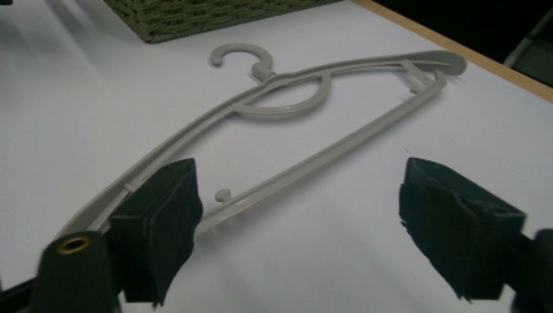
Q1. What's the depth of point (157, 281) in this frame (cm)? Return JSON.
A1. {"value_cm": 6.6}

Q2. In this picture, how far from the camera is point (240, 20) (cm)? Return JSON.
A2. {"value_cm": 35.5}

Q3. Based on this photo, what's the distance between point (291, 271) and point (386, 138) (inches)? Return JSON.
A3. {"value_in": 5.8}

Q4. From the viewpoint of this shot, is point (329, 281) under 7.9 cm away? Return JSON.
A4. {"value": false}

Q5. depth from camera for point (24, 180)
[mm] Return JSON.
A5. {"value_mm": 178}

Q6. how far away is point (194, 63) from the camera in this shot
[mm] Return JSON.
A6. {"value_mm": 286}

